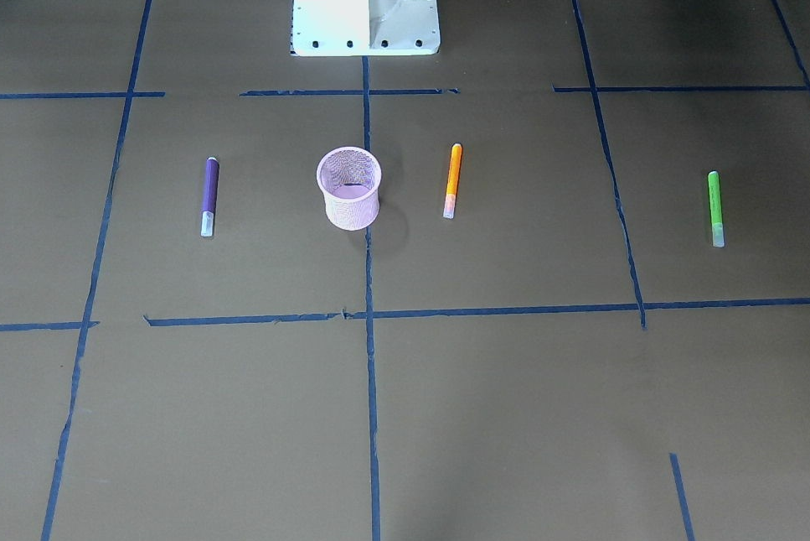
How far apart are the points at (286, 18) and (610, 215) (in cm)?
67.1
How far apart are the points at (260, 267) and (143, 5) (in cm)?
57.6
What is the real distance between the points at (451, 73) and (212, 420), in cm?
68.2
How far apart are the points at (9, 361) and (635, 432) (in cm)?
85.5
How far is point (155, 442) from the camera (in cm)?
75.5
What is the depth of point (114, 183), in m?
0.908
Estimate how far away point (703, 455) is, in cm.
77.7
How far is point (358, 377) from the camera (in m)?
0.800
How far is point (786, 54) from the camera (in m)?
1.078
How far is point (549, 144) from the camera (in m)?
0.973
